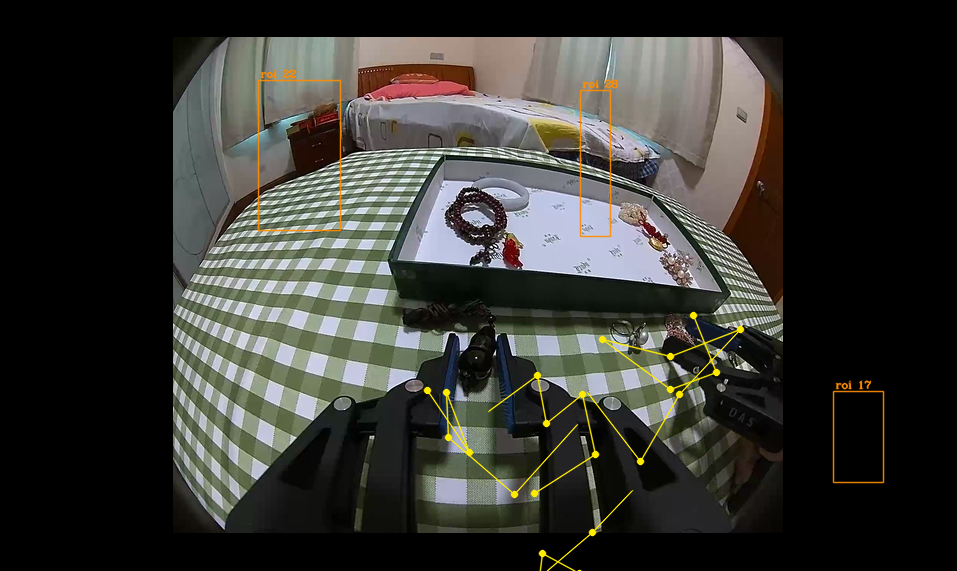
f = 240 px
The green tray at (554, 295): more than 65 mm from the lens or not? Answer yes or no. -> Yes
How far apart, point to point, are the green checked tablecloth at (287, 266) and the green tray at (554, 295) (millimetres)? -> 227 mm
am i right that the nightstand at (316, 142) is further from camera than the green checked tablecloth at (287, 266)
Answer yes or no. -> Yes
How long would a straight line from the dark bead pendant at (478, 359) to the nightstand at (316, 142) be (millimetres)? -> 2083 mm
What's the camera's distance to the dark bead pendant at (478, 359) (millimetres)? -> 109 mm
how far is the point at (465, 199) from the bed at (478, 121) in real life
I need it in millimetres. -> 490 mm
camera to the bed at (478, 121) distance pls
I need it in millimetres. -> 547 mm
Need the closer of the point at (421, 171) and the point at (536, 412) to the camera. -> The point at (536, 412)
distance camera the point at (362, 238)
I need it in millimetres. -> 195 mm
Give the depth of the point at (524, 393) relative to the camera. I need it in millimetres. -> 77 mm
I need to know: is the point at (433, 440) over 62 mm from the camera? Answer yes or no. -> Yes
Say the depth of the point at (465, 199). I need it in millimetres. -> 226 mm
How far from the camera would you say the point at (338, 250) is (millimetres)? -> 183 mm
